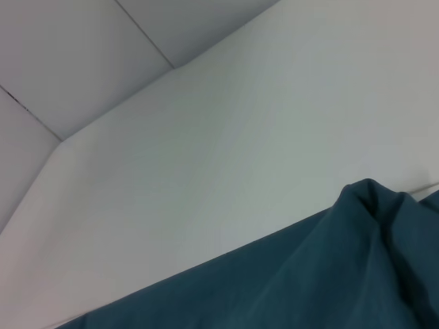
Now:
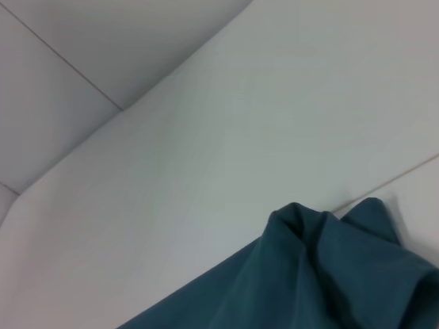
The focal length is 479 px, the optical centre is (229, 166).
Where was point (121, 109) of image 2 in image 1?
[174, 66]
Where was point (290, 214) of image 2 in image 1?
[364, 190]
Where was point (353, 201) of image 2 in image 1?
[429, 186]
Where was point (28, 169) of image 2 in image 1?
[74, 116]
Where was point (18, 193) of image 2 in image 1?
[61, 139]
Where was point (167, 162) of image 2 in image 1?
[219, 125]
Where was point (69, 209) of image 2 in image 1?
[113, 160]
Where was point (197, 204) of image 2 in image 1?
[250, 170]
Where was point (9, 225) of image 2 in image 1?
[50, 169]
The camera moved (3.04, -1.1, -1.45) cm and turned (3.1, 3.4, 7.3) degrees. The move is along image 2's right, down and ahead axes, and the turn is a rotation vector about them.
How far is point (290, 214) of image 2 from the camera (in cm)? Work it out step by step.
In image 1: (364, 190)
Lens distortion: small
With the camera's turn undone = (364, 190) rotated by (-3.1, -3.4, -7.3) degrees = (338, 200)
Shift in x = 338 − 290 = 48 px
Pixels from centre = 338 − 229 = 109 px
Depth = (focal length × move right − pixels from centre × move ahead) ÷ shift = (479 × 3.04 − 109 × (-1.45)) ÷ 48 = (1456.16 − (-158.05)) ÷ 48 = 1614.21 ÷ 48 = 33.6 cm
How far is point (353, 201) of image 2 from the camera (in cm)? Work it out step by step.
In image 1: (429, 186)
Lens distortion: small
With the camera's turn undone = (429, 186) rotated by (-3.1, -3.4, -7.3) degrees = (399, 188)
Shift in x = 399 − 353 = 46 px
Pixels from centre = 399 − 229 = 170 px
Depth = (focal length × move right − pixels from centre × move ahead) ÷ shift = (479 × 3.04 − 170 × (-1.45)) ÷ 46 = (1456.16 − (-246.5)) ÷ 46 = 1702.66 ÷ 46 = 37.0 cm
